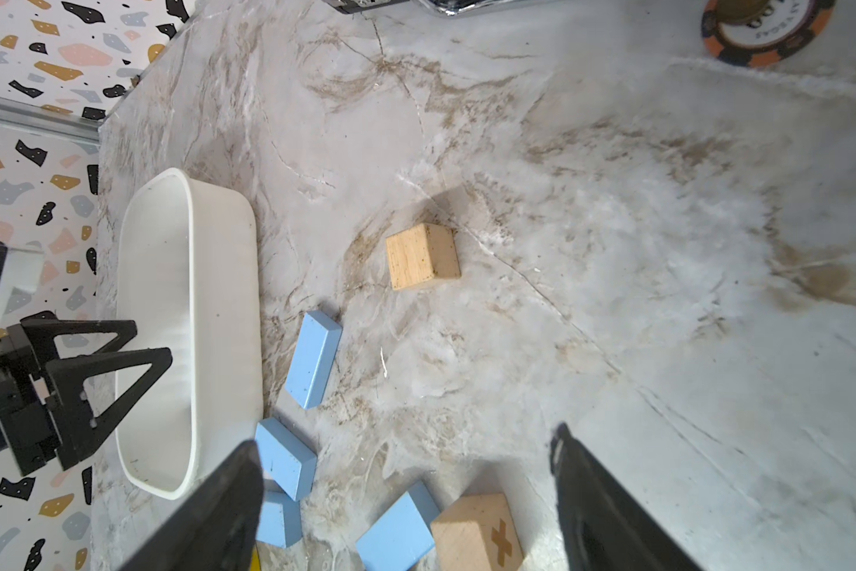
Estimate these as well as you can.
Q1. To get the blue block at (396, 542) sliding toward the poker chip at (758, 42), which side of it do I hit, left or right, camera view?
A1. left

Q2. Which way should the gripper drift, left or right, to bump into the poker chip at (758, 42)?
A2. right

